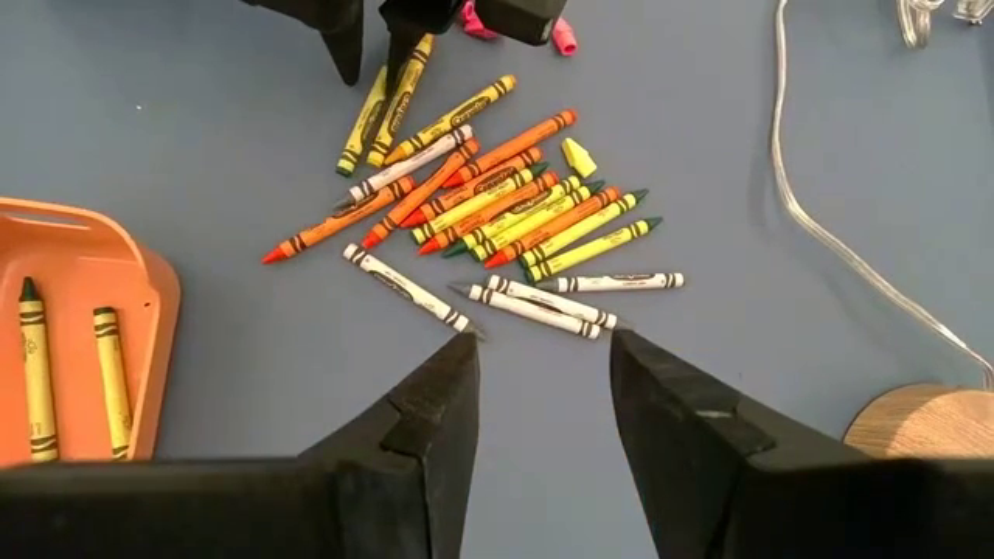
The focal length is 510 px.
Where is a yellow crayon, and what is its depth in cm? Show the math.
Position in the image: (370, 111)
Edges: (341, 175), (384, 83)
Span in pixels = sqrt((384 - 341)^2 + (175 - 83)^2) = 102 px
Actual span ≈ 5.9 cm
Distance from the camera = focal length * actual span / span in pixels = 510 * 5.9 / 102 = 29.5 cm
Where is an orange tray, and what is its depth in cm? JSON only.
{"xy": [67, 247], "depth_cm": 25.0}
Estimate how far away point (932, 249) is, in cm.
34.0
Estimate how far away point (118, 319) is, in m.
0.26
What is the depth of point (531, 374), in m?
0.29
